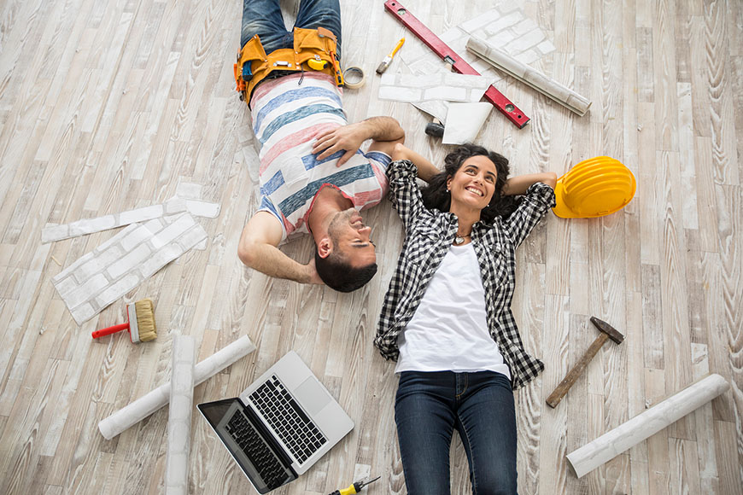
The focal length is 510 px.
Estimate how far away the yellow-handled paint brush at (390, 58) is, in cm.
245.1
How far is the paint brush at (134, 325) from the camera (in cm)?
202.7
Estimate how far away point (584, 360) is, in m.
1.94
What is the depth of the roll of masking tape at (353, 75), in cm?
245.3
